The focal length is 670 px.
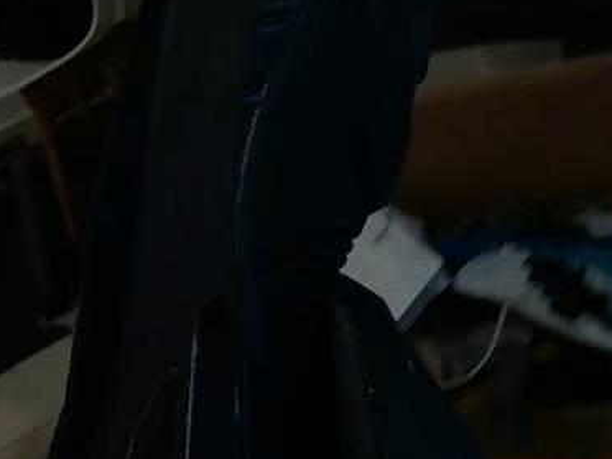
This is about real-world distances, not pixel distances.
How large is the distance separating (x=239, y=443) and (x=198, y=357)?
0.012 meters

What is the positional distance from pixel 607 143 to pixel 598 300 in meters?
0.174

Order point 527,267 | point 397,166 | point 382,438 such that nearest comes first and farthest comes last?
point 382,438 → point 397,166 → point 527,267

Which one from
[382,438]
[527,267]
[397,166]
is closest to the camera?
[382,438]

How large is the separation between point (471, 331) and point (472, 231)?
0.327ft

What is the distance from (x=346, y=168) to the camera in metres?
0.094

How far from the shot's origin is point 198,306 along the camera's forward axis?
0.341ft

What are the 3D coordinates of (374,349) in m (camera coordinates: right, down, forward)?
(0.008, 0.014, 0.082)

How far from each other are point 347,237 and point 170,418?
0.035 m

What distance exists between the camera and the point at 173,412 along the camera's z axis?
77 millimetres

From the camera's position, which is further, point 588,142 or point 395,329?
point 588,142

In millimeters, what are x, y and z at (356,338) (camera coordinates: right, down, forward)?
(6, 13, 83)

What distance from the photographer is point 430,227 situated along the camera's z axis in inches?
23.40

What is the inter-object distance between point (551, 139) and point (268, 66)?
1.709ft

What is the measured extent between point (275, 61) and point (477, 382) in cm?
41.4

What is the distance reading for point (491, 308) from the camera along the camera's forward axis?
1.618ft

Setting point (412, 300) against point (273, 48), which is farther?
point (412, 300)

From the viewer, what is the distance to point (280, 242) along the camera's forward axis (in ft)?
0.292

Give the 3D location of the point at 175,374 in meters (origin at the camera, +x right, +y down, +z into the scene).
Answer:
(-0.016, 0.018, 0.082)

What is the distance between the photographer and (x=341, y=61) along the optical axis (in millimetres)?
92

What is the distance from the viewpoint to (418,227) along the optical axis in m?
0.535

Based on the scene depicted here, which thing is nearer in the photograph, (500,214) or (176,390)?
(176,390)

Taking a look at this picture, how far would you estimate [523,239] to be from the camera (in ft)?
1.773
